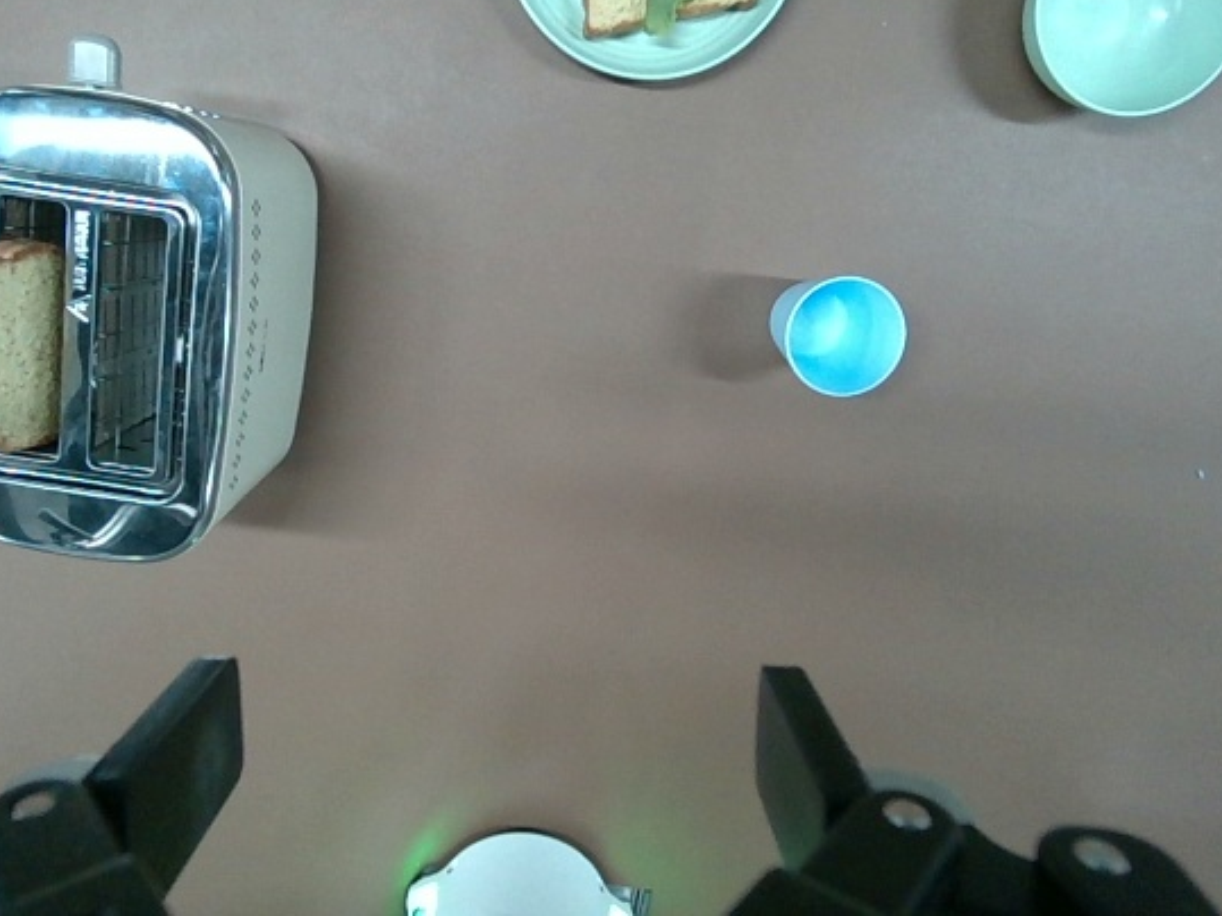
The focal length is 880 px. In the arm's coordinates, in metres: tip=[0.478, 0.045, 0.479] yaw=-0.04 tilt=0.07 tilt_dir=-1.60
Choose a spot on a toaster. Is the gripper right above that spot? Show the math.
Toaster: pixel (177, 211)
Going straight down, the gripper lands at: (541, 361)
Offset right in the image ~ -0.180 m
Offset up in the image ~ 0.105 m
Image right, in the arm's axes = (cos(yaw), sin(yaw)) = (cos(-0.04), sin(-0.04)) = (0.999, -0.040)
Image up, in the arm's axes = (-sin(yaw), cos(yaw)) = (0.040, 0.999)
Move = offset right * image right + offset up * image up = -0.180 * (0.999, -0.040) + 0.105 * (0.040, 0.999) = (-0.176, 0.112) m
Goal = tip + move = (0.478, 0.045) + (-0.176, 0.112) = (0.302, 0.157) m
Length of the move = sqrt((-0.176)**2 + 0.112**2) = 0.209 m
Lined up (within 0.02 m)? 0.209 >= 0.02, so no
